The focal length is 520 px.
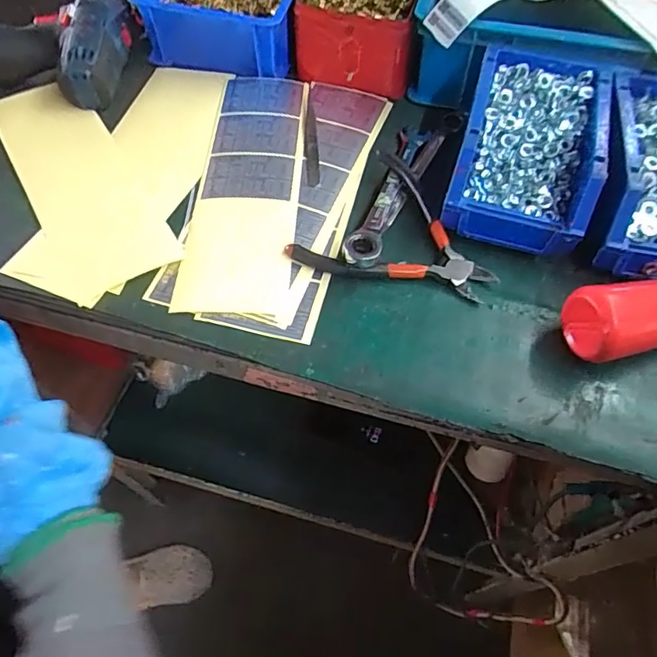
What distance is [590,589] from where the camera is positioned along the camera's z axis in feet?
2.33

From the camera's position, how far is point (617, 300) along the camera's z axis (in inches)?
12.89

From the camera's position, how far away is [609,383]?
35.0 centimetres

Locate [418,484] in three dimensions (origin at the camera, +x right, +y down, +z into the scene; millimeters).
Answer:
(126, 220, 730)

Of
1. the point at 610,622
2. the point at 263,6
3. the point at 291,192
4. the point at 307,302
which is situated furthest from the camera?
the point at 610,622

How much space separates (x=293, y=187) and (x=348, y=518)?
1.591ft

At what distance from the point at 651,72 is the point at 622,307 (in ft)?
0.72

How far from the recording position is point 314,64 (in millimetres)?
520

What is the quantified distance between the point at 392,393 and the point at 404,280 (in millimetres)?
98

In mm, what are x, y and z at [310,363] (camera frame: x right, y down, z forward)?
(-12, 23, 352)

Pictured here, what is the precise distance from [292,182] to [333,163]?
0.04m

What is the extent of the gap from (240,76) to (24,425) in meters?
0.40

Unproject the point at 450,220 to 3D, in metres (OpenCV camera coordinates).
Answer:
(0.094, -0.083, 0.397)

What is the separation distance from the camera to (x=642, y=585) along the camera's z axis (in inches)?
26.55

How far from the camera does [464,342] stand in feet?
1.20

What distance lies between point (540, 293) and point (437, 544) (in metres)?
0.47

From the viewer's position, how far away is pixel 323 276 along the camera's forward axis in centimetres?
39.3

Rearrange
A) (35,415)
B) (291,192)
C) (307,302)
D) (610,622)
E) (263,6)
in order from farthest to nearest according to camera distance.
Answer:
(610,622) > (263,6) > (291,192) > (307,302) > (35,415)

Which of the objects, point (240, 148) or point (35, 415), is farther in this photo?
point (240, 148)

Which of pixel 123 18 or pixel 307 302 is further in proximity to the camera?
pixel 123 18

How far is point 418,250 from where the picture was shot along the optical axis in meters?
0.41

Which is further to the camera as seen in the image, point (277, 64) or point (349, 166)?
point (277, 64)

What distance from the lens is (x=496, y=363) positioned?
35.7 centimetres
